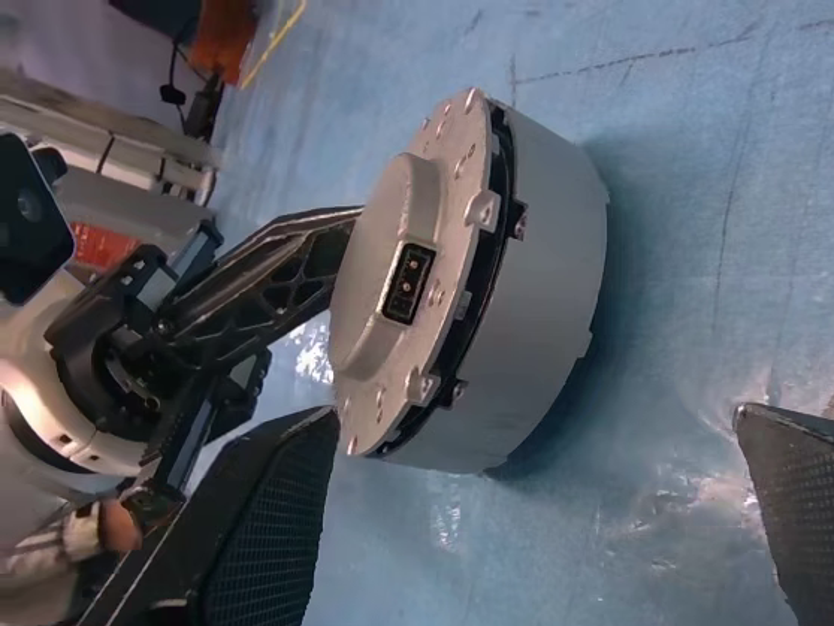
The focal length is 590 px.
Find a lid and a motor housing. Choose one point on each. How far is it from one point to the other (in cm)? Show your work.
Lid: at (411, 283), depth ≈ 12.3 cm
Motor housing: at (531, 298), depth ≈ 11.6 cm
Difference across the image ≈ 2.4 cm
Depth difference = 12.3 - 11.6 = 0.7 cm
Total distance = √(difference across the image² + depth difference²) = √(2.4² + 0.7²) = 2.5 cm
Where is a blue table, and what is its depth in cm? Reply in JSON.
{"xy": [719, 180], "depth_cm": 12.1}
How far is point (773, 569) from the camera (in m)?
0.096
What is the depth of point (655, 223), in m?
0.132
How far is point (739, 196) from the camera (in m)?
0.116
